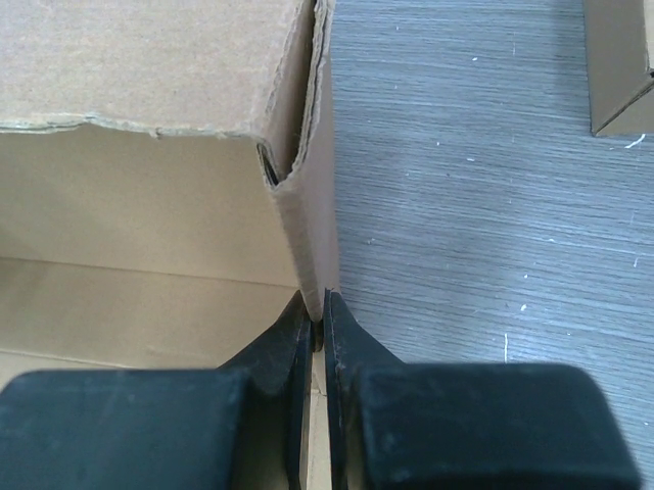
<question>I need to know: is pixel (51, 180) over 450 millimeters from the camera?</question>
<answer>no</answer>
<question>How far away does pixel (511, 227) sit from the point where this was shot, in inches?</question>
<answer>9.0 inches</answer>
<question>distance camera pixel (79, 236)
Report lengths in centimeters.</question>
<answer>23.1 centimeters</answer>
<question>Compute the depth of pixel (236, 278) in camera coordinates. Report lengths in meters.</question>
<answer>0.257 meters</answer>
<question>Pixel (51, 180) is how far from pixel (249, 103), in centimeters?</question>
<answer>15.1 centimeters</answer>
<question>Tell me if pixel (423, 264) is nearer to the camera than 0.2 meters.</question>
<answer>no</answer>
